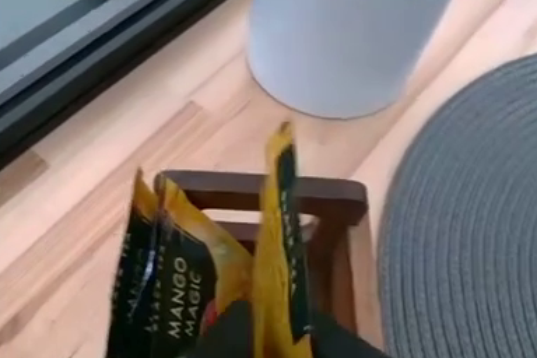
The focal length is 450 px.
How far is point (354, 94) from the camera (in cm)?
22.6
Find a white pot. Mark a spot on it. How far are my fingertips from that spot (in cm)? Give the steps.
Where the fingertips would meet: pixel (270, 322), depth ≈ 11.0 cm
White pot: pixel (339, 37), depth ≈ 19.8 cm
Forward = object depth - fingertip depth = 19.8 - 11.0 = 8.8 cm
Right of the fingertips ≈ 3.8 cm
Down from the fingertips ≈ -11.0 cm
Straight-line distance = √(forward² + right² + down²) = √(8.8² + 3.8² + (-11.0)²) = 14.6 cm
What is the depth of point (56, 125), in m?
0.23
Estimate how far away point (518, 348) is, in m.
0.19
